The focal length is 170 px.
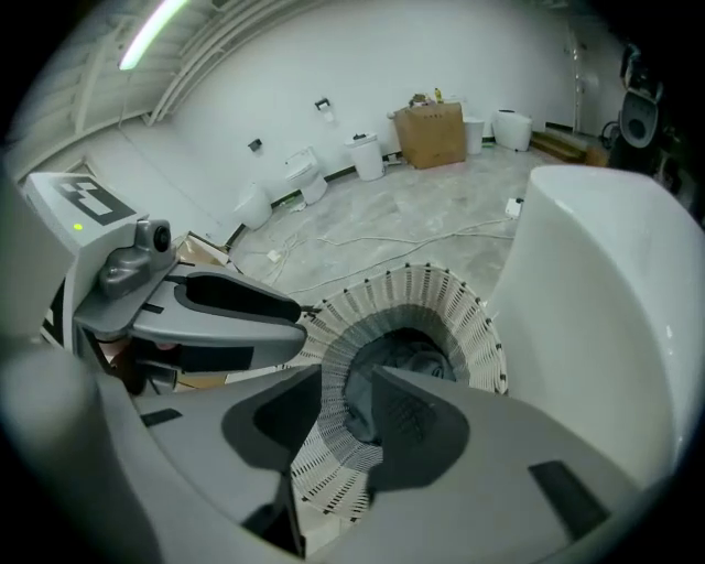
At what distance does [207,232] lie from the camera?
2058mm

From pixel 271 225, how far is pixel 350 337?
2192mm

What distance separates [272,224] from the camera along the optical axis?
208.4 cm

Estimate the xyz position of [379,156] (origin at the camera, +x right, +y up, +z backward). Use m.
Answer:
(0.339, 1.413, -1.549)

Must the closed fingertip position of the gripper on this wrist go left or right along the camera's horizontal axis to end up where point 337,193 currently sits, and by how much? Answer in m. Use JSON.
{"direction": "left", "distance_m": 0.128}

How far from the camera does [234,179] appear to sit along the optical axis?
7.012 ft

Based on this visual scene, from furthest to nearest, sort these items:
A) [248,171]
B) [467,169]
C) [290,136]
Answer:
[248,171]
[290,136]
[467,169]

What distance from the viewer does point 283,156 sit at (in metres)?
1.988

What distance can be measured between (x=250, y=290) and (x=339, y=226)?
1291mm

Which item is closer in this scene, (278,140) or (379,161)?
(379,161)

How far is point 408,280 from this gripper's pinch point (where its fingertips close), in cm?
26.4

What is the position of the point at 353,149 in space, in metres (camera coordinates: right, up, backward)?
(0.045, 1.446, -1.477)

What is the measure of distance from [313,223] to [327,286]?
2.958 ft

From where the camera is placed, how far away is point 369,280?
313mm

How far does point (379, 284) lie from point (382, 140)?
250.8 cm

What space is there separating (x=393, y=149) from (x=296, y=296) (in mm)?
2375

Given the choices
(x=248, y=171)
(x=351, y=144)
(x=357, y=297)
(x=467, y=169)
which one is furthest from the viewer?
(x=248, y=171)

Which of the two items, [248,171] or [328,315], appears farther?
[248,171]

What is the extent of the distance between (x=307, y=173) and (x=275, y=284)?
1387 millimetres

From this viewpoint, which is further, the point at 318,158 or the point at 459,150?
the point at 318,158

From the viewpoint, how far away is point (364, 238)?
43.09 inches

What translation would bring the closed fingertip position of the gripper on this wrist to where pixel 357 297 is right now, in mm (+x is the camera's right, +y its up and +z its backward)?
(25, 25, -235)

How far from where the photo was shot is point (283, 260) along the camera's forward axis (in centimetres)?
135.1

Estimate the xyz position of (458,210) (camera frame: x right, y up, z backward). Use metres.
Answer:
(0.725, 0.486, -0.921)

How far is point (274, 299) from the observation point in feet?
0.424

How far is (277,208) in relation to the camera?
98.00 inches
